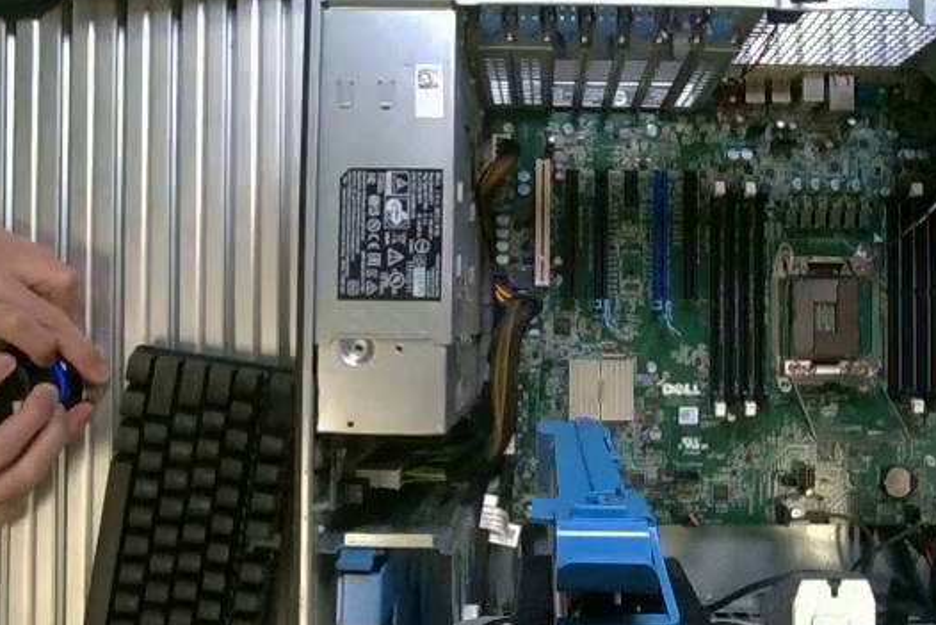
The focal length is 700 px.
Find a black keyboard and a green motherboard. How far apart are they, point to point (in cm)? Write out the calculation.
Black keyboard: at (184, 531), depth ≈ 46.8 cm
Green motherboard: at (744, 319), depth ≈ 48.5 cm
Gap across the image ≈ 40.7 cm
Depth gap = 48.5 - 46.8 = 1.7 cm
Total distance = √(gap across the image² + depth gap²) = √(40.7² + 1.7²) = 40.7 cm
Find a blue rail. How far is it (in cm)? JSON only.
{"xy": [600, 584], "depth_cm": 10.4}
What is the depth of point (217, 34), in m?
0.509
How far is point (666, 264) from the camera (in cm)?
48.1
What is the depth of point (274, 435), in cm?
47.2
